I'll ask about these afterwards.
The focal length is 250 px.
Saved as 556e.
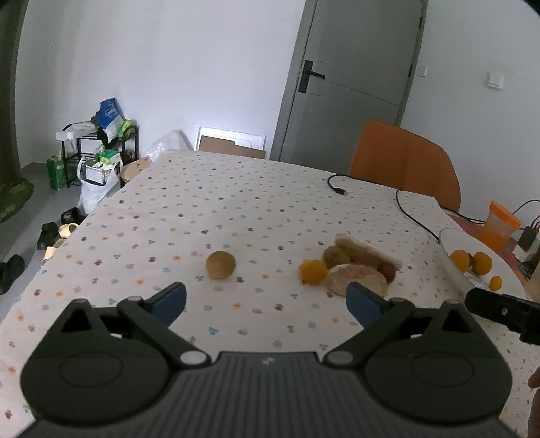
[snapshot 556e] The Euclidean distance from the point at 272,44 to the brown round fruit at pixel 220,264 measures 1.649 m.
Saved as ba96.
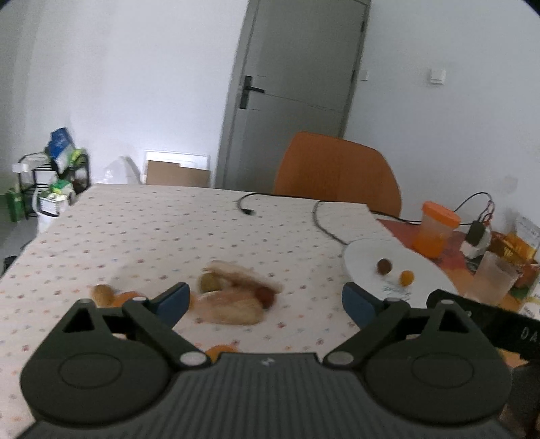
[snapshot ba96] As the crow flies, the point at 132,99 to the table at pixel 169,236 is 1.537 m.
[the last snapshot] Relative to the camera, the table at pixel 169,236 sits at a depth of 0.371 m.
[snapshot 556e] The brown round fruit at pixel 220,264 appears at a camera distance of 0.224 m.
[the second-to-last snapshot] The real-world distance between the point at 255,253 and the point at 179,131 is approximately 1.640 m.
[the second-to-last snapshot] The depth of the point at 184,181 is 0.389 m.
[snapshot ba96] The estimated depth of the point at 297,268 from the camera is 0.360 m.
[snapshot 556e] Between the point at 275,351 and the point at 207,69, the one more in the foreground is the point at 275,351.
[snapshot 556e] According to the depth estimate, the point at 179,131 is 1.620 m from the camera.
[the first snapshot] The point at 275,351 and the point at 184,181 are 0.306 m apart.
